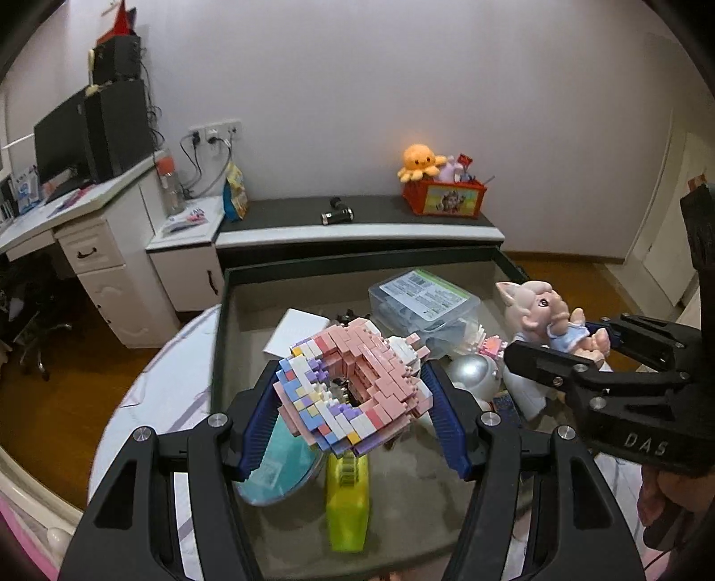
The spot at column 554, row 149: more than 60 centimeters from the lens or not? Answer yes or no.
yes

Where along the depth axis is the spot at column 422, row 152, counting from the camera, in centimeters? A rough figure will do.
Maybe 100 centimeters.

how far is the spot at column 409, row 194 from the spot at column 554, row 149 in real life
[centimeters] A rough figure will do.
103 centimeters

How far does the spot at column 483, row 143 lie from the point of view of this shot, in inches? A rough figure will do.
Approximately 44 inches.

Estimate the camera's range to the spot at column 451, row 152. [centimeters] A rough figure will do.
Estimated at 116 centimeters.

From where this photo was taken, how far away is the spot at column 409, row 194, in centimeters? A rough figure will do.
Somewhere near 119 centimeters.

